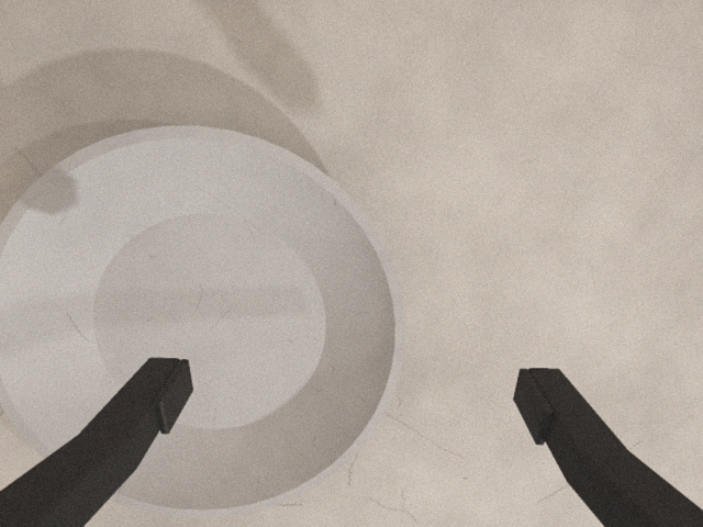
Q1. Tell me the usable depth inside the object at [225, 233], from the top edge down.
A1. 1.4 cm.

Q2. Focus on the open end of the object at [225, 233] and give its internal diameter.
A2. 13.2 cm.

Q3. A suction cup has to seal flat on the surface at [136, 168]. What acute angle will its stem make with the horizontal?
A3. 59 deg.

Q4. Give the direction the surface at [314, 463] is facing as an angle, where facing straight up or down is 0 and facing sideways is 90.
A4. 36 deg.

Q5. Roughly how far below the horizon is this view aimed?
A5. 77 deg.

